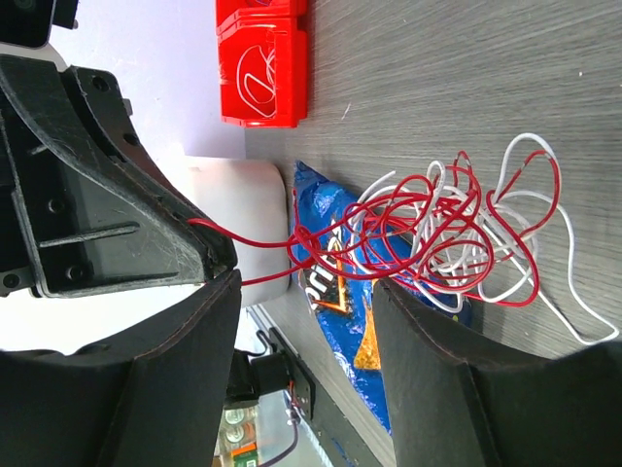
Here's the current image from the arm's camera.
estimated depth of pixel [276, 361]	64.5 cm.
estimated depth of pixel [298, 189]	42.8 cm.
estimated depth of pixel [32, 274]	16.0 cm.
